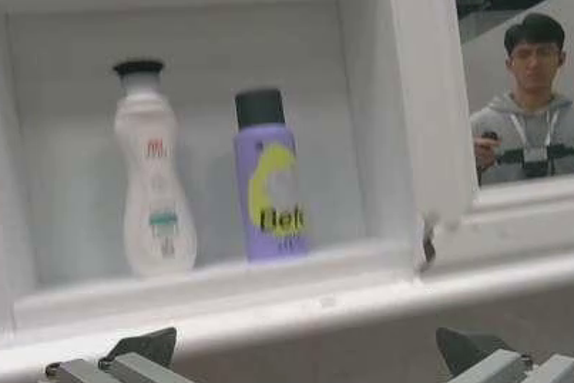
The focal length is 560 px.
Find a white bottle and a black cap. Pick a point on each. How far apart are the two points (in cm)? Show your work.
White bottle: pixel (160, 237), depth ≈ 38.1 cm
Black cap: pixel (258, 106), depth ≈ 40.8 cm
Gap in the image plane ≈ 11.5 cm
Depth gap = 40.8 − 38.1 = 2.7 cm
Distance = √(gap in the image plane² + depth gap²) = √(11.5² + 2.7²) = 11.8 cm
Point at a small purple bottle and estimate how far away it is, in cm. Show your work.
Pixel: (265, 144)
Edges: (257, 88), (278, 256)
Size in the image = √((278 − 257)² + (256 − 88)²) = 169 px
Physical size ≈ 12.3 cm
Distance from the camera = focal length × physical size ÷ size in the image = 560 × 12.3 ÷ 169 = 40.8 cm
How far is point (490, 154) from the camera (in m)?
0.42
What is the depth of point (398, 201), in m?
0.41
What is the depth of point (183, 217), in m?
0.39
